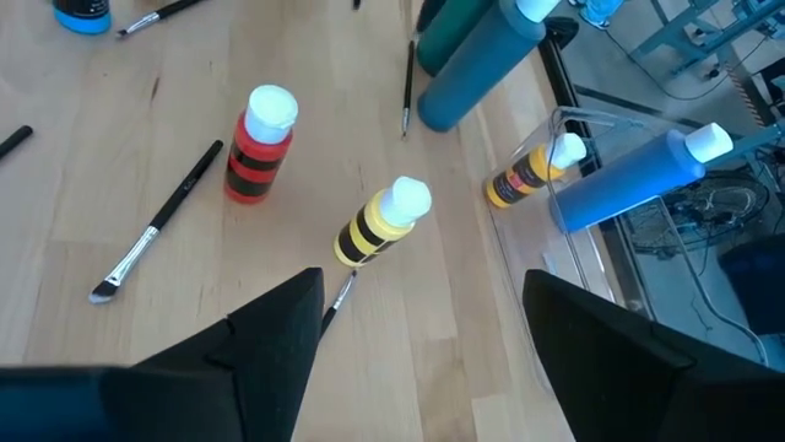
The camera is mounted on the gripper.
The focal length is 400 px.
Based on the photo, the length of the yellow bottle at (516, 183) is estimated at 10.3 cm.
The span of the yellow-and-black paint bottle at (383, 222) from edge to edge is 3.1 cm.
The span of the blue bottle at (660, 166) from edge to edge is 4.6 cm.
